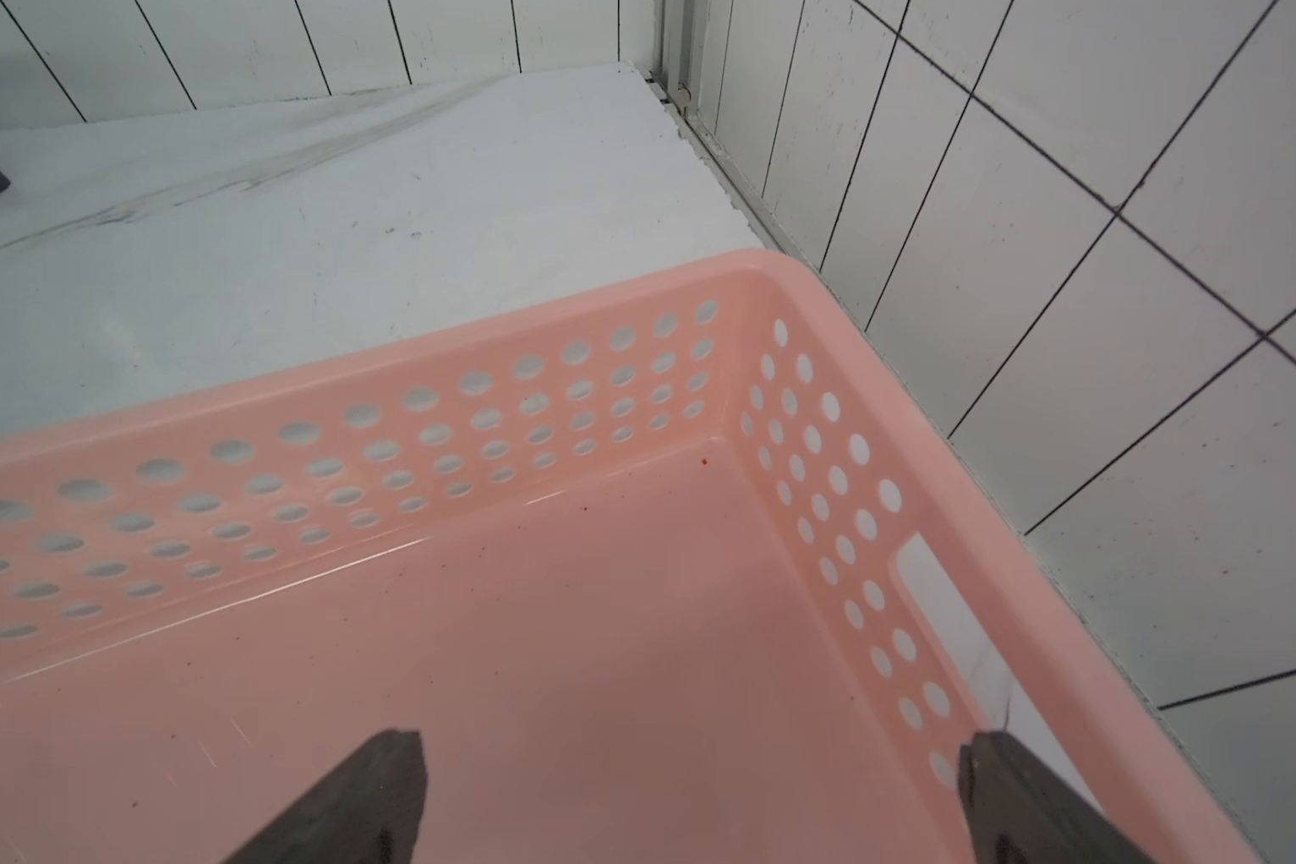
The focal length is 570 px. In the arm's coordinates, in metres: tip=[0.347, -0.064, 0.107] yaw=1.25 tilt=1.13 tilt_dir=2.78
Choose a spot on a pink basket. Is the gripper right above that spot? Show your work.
Pink basket: pixel (520, 420)
Where the gripper would land: (675, 826)
Gap right in the picture: about -0.056 m
Gap up in the picture: about 0.096 m
Picture right, in the arm's axes = (cos(yaw), sin(yaw)) = (cos(1.25), sin(1.25)) = (0.315, 0.949)
Picture up, in the arm's axes = (-sin(yaw), cos(yaw)) = (-0.949, 0.315)
Move = gap right * picture right + gap up * picture up = -0.056 * (0.315, 0.949) + 0.096 * (-0.949, 0.315) = (-0.109, -0.023) m
Target = tip + move = (0.347, -0.064) + (-0.109, -0.023) = (0.238, -0.087) m
Length of the move = sqrt((-0.109)^2 + (-0.023)^2) = 0.111 m
Lined up (within 0.02 m)? 0.111 >= 0.02, so no
